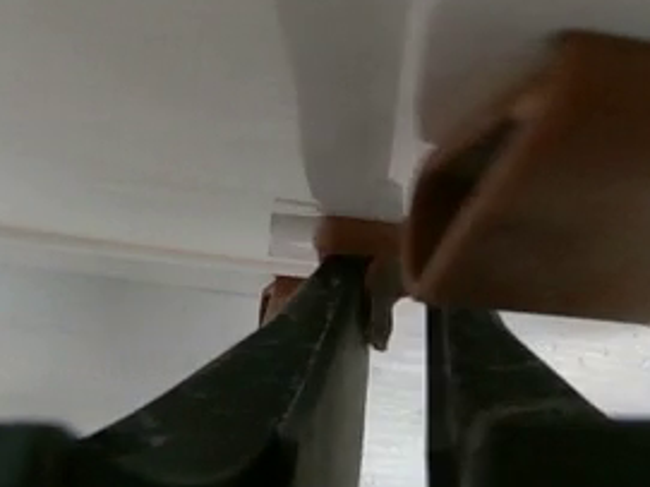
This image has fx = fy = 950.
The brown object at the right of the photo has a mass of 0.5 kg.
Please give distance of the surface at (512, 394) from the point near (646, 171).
30 millimetres

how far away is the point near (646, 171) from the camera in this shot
66 millimetres

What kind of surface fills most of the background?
A plain, pale surface

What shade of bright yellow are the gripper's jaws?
They are black, not yellow.

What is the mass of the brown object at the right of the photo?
The brown object at the right has a mass of 0.5 kg.

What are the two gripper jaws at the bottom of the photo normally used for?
They are normally used for grasping and holding objects.

